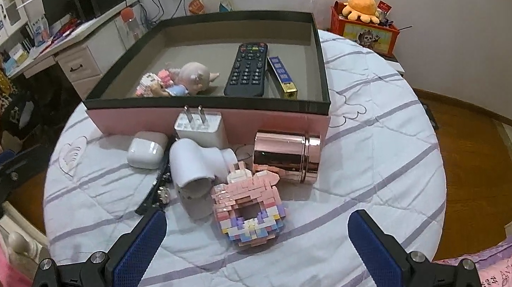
- Can you tell whether the copper canister is broader than 1 inch? Answer in JSON.
- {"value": true}
- I want to know how far the copper canister is from the camera. Answer in inches. Answer in JSON.
- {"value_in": 6.4}
- Which one is closer up, the remote control or the box near (378, 38)? Answer in JSON.
- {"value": "remote control"}
